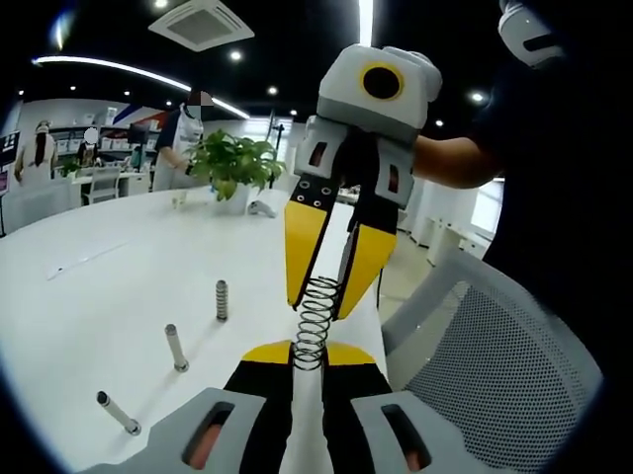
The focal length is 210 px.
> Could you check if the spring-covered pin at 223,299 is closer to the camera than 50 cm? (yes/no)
Yes.
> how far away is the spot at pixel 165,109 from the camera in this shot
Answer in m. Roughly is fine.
3.47 m from the camera.
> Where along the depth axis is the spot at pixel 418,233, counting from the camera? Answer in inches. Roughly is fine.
177 in from the camera.
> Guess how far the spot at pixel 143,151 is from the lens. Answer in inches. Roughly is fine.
It's about 104 in away.
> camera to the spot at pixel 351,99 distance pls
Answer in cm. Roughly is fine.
The spot at pixel 351,99 sits about 11 cm away.
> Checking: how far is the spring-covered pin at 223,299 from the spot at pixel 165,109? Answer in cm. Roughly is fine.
Somewhere around 599 cm.
